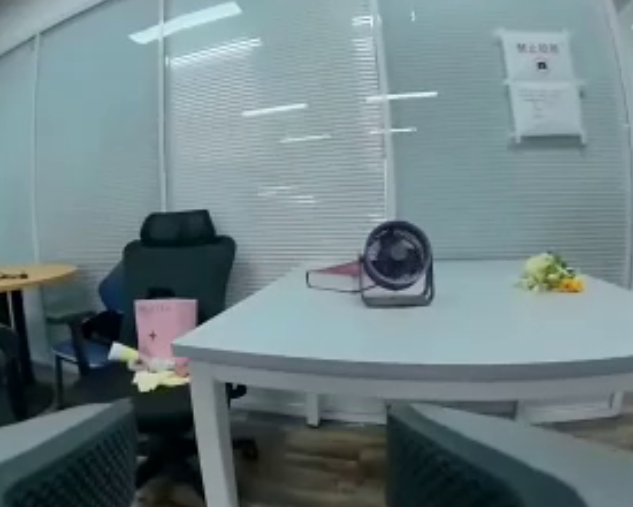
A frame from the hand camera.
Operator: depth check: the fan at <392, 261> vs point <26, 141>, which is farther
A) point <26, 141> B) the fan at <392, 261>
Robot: A
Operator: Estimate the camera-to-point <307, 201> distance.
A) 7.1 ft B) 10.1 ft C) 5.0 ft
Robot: C
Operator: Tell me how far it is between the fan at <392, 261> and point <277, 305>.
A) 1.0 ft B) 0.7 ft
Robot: A
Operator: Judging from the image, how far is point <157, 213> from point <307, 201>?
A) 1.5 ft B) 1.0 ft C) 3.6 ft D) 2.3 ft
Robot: D
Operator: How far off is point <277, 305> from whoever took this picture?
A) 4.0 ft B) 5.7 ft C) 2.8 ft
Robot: C
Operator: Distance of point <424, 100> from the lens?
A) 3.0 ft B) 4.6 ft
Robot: B
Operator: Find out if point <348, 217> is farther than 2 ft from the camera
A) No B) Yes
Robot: B
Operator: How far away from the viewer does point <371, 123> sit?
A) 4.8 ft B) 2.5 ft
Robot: A
